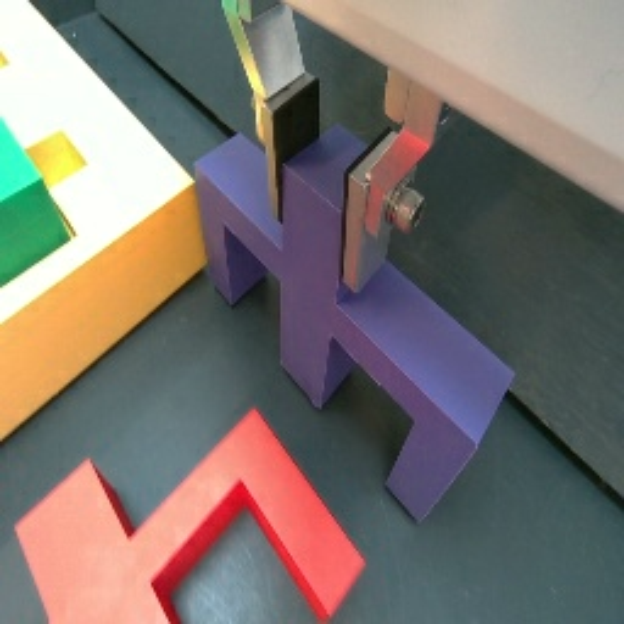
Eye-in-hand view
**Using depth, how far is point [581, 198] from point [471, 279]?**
approx. 60mm

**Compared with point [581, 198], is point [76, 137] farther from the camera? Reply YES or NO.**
YES

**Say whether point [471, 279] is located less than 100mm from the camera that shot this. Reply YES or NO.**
NO

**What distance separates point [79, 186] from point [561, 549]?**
approx. 278mm

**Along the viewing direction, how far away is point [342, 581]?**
approx. 144mm

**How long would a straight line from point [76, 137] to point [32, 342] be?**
approx. 94mm

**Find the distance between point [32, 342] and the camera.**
approx. 174mm

